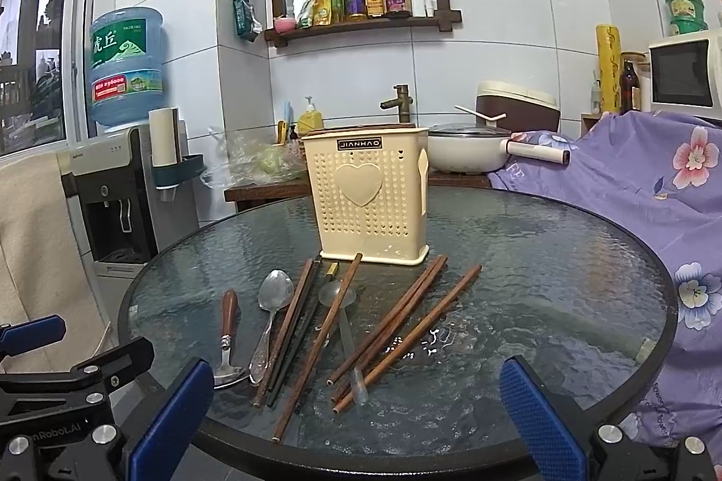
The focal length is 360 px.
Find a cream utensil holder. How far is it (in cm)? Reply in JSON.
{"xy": [369, 176], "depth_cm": 38.9}
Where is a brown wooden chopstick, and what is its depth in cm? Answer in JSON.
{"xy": [353, 267], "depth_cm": 37.1}
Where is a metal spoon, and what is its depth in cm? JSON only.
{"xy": [276, 291], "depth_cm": 34.9}
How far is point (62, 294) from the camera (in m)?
0.87
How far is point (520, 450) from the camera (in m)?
0.16
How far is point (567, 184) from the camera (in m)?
0.76
